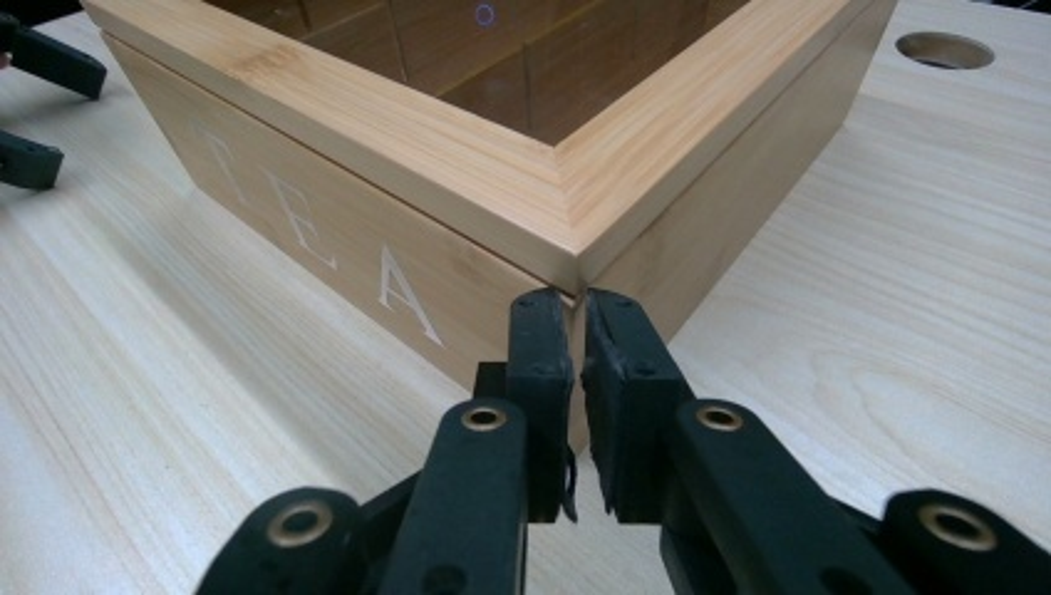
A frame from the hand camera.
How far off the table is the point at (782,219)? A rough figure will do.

0 centimetres

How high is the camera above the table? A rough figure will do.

15 centimetres

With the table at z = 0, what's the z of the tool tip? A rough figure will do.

6 centimetres

